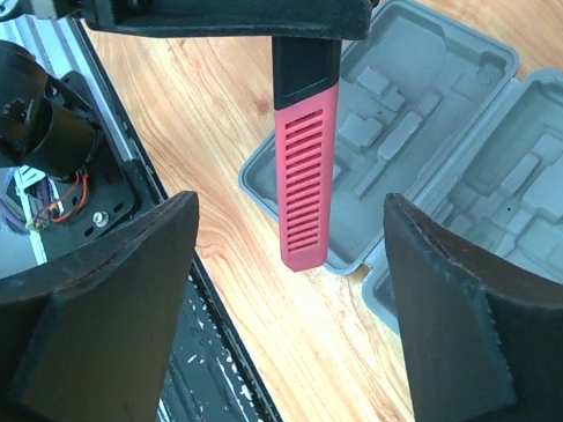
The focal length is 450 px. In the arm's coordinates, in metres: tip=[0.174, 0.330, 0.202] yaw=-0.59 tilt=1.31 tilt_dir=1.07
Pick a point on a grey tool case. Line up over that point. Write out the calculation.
Grey tool case: at (539, 168)
Going straight down, the gripper lands at: (378, 274)
Error right in the image ≈ 0.108 m
Error up in the image ≈ 0.063 m
Image right, in the arm's axes = (cos(yaw), sin(yaw)) = (cos(-0.59), sin(-0.59)) = (0.831, -0.556)
Image up, in the arm's axes = (-sin(yaw), cos(yaw)) = (0.556, 0.831)
Move = error right * image right + error up * image up = 0.108 * (0.831, -0.556) + 0.063 * (0.556, 0.831) = (0.125, -0.008) m
New position = tip + move = (0.174, 0.330) + (0.125, -0.008) = (0.299, 0.322) m
Length of the move = sqrt(0.125^2 + (-0.008)^2) = 0.125 m
Lined up already (within 0.02 m)? 0.125 >= 0.02, so no
